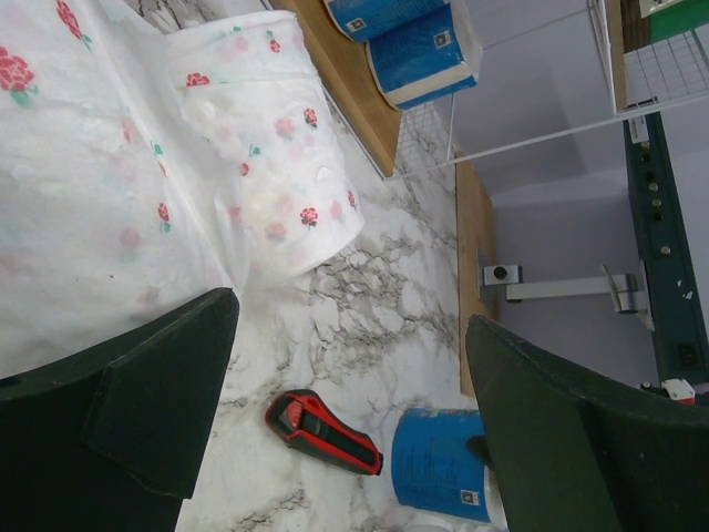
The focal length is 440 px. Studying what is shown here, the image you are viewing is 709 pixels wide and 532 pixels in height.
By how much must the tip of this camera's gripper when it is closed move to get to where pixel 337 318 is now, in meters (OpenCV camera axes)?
(-0.012, 0.024, 0.248)

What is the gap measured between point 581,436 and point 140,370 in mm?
88

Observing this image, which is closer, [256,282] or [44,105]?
[44,105]

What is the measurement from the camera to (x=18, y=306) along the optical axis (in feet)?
0.29

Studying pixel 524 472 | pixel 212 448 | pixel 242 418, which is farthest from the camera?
pixel 242 418

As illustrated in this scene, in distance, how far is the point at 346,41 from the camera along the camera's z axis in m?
0.45

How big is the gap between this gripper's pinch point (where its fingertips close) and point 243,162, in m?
0.09

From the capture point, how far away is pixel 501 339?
0.374ft

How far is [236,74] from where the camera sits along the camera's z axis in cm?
18.0

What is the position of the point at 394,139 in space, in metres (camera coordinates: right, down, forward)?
(0.046, -0.163, 0.534)

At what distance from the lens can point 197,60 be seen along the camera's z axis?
0.17 meters

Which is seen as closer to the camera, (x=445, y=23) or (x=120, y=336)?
(x=120, y=336)

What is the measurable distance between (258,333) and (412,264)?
301 millimetres

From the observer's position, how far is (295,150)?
0.20 m

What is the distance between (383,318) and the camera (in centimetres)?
47.7

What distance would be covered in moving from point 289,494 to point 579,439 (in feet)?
0.95

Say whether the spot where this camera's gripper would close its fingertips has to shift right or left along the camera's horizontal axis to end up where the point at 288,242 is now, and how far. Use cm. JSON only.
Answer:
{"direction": "left", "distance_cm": 2.6}

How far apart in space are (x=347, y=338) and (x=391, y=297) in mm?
110

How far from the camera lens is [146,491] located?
9.7 cm

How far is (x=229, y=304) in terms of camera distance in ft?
0.48

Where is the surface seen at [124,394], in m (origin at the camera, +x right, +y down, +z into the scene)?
(-0.047, 0.025, 0.087)

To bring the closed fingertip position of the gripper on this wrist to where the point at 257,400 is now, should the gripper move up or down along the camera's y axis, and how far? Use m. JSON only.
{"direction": "down", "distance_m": 0.070}

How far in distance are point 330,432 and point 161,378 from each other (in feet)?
0.84

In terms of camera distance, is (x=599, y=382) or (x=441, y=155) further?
(x=441, y=155)

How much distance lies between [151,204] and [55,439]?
0.06 meters

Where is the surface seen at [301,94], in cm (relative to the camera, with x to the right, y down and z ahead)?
(-2.6, -8.3, 20.4)

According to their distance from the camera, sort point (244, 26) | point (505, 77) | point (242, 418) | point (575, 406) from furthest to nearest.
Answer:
1. point (505, 77)
2. point (242, 418)
3. point (244, 26)
4. point (575, 406)
